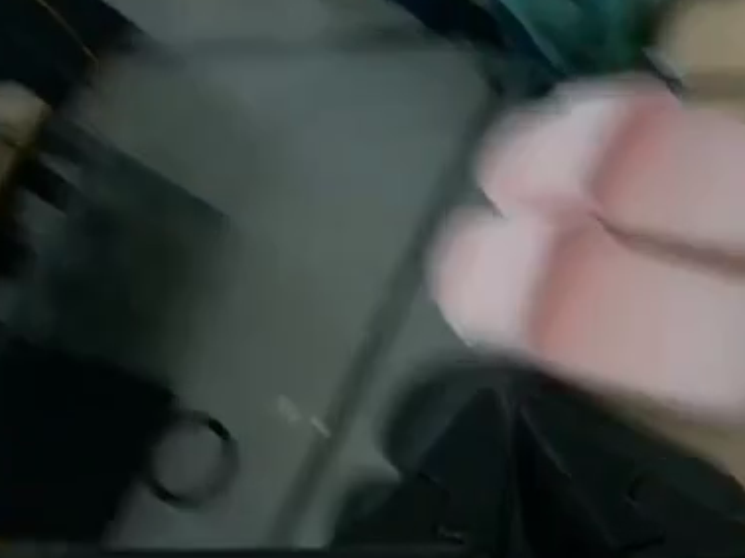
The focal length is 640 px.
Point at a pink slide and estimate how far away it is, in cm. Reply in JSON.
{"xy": [671, 334], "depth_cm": 35.1}
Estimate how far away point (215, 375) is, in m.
2.257
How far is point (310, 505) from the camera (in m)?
1.785
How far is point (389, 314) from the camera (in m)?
1.918
